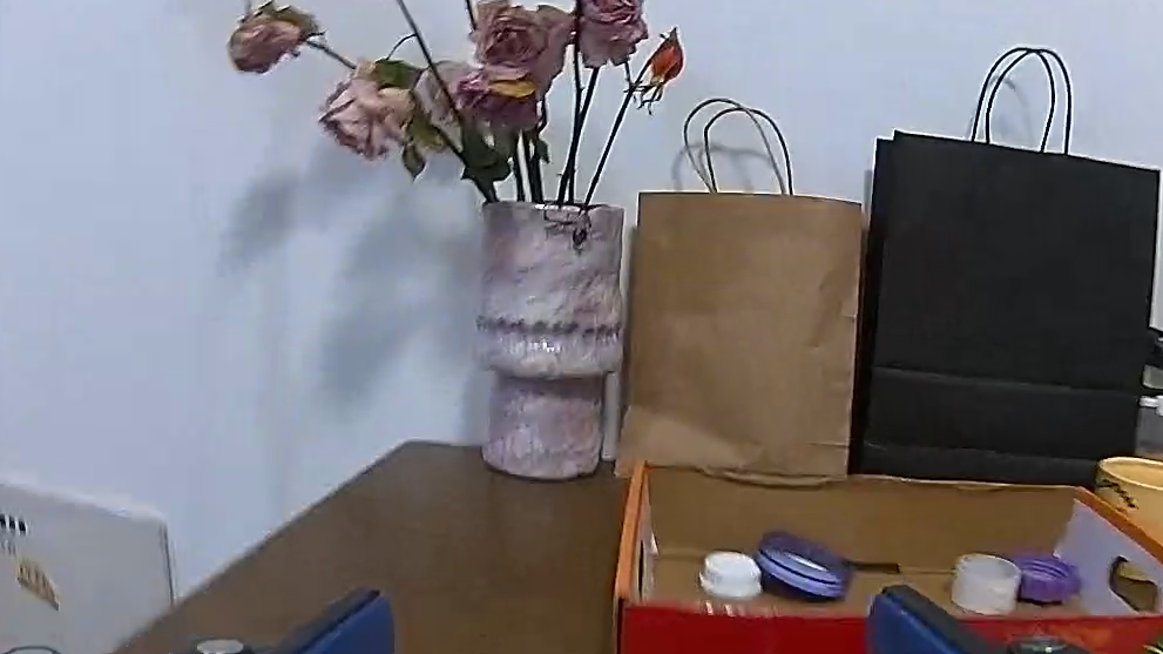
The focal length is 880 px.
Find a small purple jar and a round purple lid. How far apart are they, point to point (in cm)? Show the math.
Small purple jar: at (1047, 577), depth ≈ 54.5 cm
Round purple lid: at (804, 565), depth ≈ 54.2 cm
Difference in the image plane ≈ 17.7 cm
Depth difference = 54.5 - 54.2 = 0.3 cm
Distance = √(difference in the image plane² + depth difference²) = √(17.7² + 0.3²) = 17.7 cm
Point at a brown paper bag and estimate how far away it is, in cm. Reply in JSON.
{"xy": [739, 336], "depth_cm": 76.9}
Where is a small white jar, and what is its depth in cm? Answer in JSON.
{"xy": [730, 573], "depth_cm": 54.7}
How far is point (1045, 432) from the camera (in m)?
0.700
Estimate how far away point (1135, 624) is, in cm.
36.9
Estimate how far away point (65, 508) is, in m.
0.983
